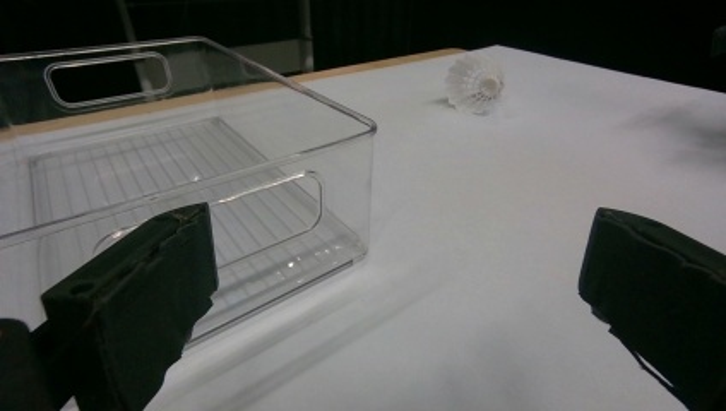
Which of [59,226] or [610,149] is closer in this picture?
[59,226]

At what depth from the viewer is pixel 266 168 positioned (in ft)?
0.46

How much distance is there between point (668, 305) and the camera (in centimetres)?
6.6

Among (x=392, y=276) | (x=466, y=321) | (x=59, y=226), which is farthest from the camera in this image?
(x=392, y=276)

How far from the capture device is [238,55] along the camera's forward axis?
0.28 meters

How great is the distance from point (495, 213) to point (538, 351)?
0.346 feet

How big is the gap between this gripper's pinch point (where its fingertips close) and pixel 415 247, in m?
0.11

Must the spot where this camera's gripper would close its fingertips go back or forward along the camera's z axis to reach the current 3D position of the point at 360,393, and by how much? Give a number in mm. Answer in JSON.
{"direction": "forward", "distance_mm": 36}

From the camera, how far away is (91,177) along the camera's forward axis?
277 mm

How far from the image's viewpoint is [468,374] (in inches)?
6.19

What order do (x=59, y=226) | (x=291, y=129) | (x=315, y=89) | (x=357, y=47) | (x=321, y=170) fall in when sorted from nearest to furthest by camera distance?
(x=59, y=226)
(x=321, y=170)
(x=291, y=129)
(x=315, y=89)
(x=357, y=47)

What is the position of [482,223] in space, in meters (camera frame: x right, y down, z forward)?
(0.077, 0.011, 0.242)

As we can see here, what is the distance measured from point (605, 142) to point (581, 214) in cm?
13.9

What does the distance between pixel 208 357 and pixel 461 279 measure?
130 mm

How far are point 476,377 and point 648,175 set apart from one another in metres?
0.25

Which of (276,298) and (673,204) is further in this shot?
(673,204)

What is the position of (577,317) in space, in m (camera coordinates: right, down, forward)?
(0.106, 0.055, 0.182)

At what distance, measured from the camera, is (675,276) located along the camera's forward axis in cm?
6.5

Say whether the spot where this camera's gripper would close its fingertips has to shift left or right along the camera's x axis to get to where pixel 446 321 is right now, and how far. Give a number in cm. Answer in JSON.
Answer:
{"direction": "right", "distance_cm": 3.0}

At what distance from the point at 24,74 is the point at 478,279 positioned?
357 mm

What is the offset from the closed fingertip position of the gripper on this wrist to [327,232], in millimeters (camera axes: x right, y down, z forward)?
(-27, 6, 73)

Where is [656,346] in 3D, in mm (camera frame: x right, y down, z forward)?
(55, 26, 69)

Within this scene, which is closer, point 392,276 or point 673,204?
point 392,276

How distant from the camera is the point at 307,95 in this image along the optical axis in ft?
0.69

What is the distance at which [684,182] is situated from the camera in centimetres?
29.2

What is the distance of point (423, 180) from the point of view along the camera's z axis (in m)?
0.28
